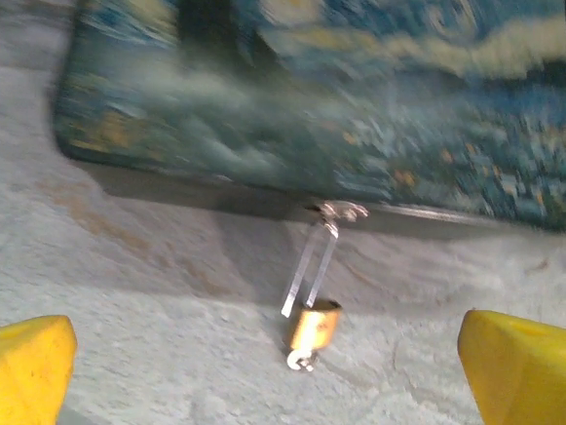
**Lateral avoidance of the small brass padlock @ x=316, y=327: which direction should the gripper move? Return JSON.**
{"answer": "left"}

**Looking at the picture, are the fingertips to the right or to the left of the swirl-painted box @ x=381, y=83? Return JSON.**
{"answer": "left"}

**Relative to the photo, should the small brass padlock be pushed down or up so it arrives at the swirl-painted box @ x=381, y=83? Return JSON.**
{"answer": "up"}

